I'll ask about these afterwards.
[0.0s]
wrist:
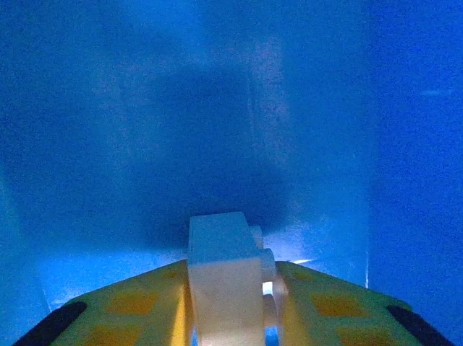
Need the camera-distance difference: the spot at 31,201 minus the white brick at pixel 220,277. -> It's 22 millimeters deeper.
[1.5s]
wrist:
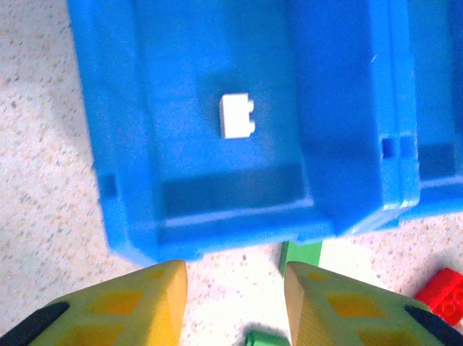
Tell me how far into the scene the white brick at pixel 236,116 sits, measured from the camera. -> Somewhere near 212 millimeters.
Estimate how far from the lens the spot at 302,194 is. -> 254 millimeters, roughly.
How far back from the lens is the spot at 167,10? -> Approximately 228 millimeters.
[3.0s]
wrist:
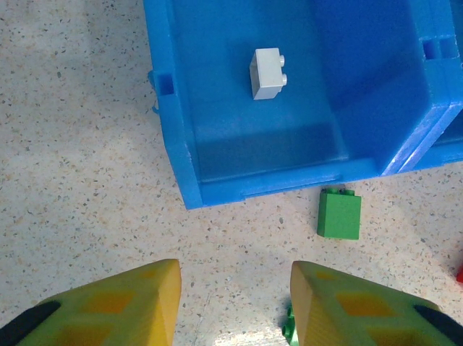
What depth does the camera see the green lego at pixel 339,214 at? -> Estimated at 241 millimeters.
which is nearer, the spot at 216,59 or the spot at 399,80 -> The spot at 399,80 is nearer the lens.
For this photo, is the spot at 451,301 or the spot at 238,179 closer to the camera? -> The spot at 238,179, it seems.
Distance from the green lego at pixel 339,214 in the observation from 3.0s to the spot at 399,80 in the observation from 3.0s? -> It's about 117 millimeters.
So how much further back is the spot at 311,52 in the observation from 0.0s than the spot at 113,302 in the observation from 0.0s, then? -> By about 25 millimeters.
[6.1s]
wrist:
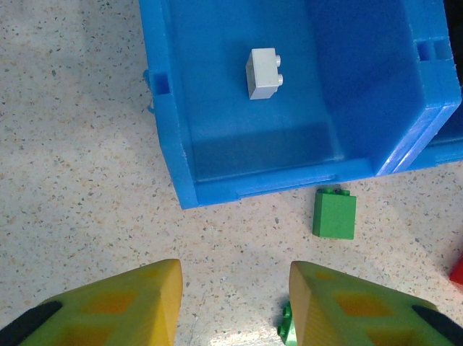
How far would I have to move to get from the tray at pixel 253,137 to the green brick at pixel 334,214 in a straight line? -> Somewhere around 97 millimeters.
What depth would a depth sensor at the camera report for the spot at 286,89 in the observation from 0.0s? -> Around 93 millimeters.
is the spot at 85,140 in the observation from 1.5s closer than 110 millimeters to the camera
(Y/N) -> N
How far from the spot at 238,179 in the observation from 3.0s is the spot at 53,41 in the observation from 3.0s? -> I get 207 millimeters.
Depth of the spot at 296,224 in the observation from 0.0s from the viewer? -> The camera is 106 millimeters from the spot at 296,224 in the observation from 0.0s.
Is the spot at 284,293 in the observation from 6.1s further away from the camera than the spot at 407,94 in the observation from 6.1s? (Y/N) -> Y
